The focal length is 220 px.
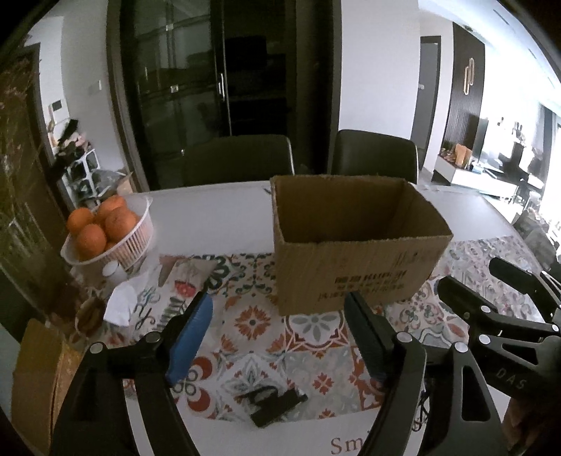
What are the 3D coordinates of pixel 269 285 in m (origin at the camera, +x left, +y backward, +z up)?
(0.014, -0.350, -0.077)

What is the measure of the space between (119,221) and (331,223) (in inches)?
15.58

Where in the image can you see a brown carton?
(35, 379)

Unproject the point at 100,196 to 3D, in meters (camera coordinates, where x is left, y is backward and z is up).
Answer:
(1.359, -1.212, 0.323)

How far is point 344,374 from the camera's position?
234 millimetres

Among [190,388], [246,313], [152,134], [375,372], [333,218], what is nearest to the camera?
[375,372]

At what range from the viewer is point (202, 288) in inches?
13.20

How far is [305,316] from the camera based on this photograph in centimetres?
30.5

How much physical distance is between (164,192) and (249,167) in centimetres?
28.0

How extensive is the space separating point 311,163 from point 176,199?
1.32m

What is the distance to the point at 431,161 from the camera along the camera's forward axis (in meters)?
2.23

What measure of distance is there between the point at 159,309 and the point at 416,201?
412mm

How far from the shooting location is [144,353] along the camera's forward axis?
6.3 centimetres

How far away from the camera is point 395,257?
8.73 inches

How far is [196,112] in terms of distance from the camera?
122.5 centimetres

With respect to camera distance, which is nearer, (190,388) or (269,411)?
(269,411)

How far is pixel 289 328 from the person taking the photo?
0.957 ft

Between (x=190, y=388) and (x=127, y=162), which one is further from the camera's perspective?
(x=127, y=162)
